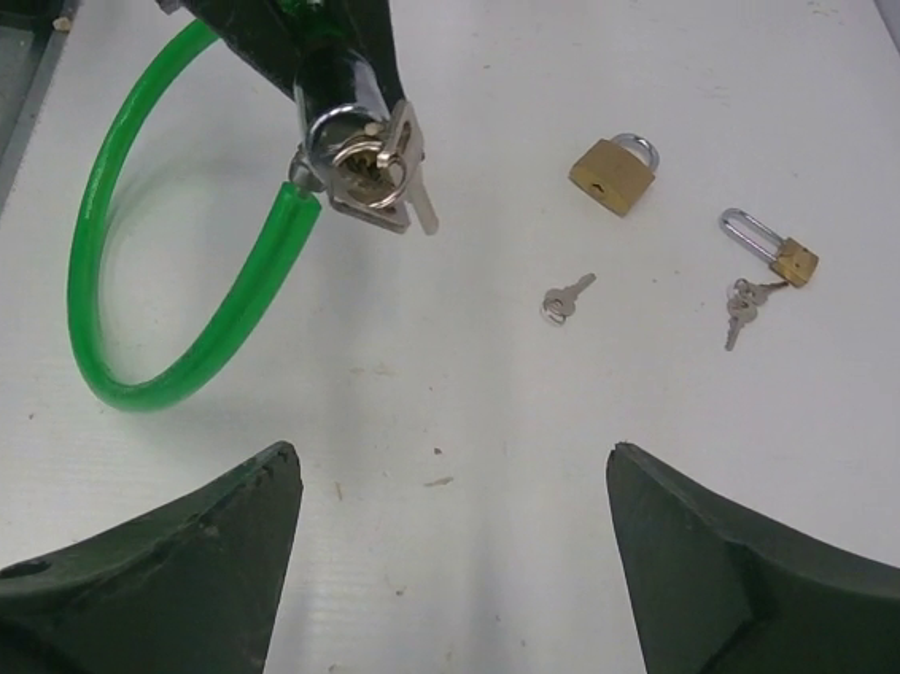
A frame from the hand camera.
Would the gripper still be short of the small silver key near (560, 301) after advancing 30 centimeters in the direction it points?
Answer: No
You're trying to reach the small silver key near (560, 301). Move left or right?
Answer: Right, as far as I can tell.
